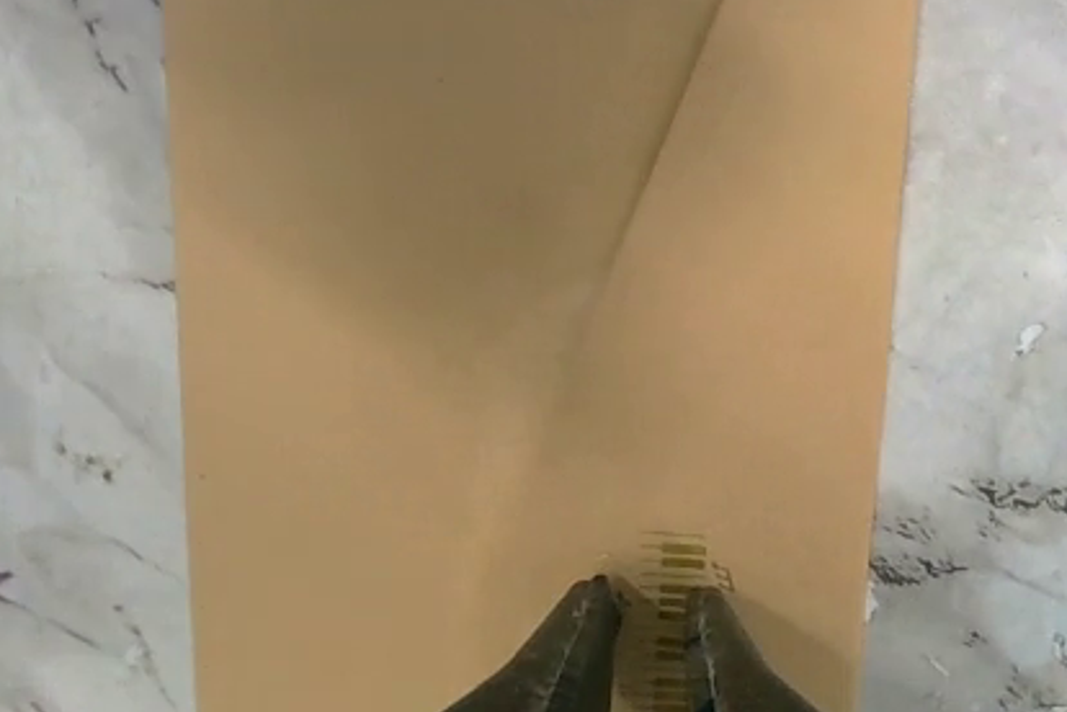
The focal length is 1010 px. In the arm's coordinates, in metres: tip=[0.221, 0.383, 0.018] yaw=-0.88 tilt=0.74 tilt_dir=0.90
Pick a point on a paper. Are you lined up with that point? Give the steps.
Paper: pixel (449, 416)
Spot straight below the gripper: (653, 609)
Error right in the image ≈ -0.031 m
Error up in the image ≈ 0.030 m
Image right, in the arm's axes = (cos(yaw), sin(yaw)) = (cos(-0.88), sin(-0.88)) = (0.637, -0.771)
Image up, in the arm's axes = (-sin(yaw), cos(yaw)) = (0.771, 0.637)
Move = error right × image right + error up × image up = -0.031 × (0.637, -0.771) + 0.030 × (0.771, 0.637) = (0.003, 0.043) m
Goal = tip + move = (0.221, 0.383) + (0.003, 0.043) = (0.224, 0.426) m
Length of the move = √(0.003² + 0.043²) = 0.043 m
Lined up (within 0.02 m)? 0.043 ≥ 0.02, so no
